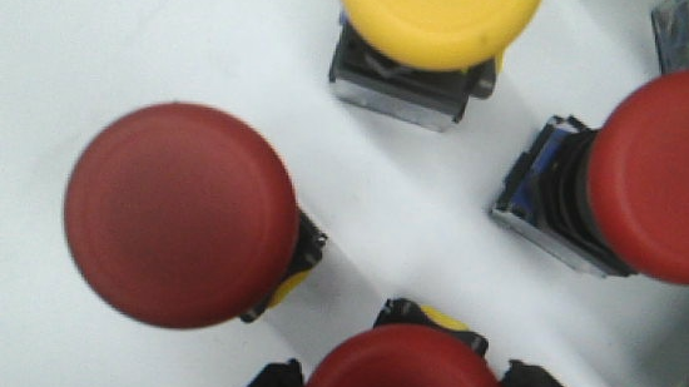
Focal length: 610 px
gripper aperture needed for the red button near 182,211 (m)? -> approx. 0.037 metres
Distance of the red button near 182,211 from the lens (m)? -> approx. 0.103 metres
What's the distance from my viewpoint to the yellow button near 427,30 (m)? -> approx. 0.104 metres
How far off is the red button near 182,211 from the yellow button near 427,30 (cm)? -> approx. 5.1 centimetres
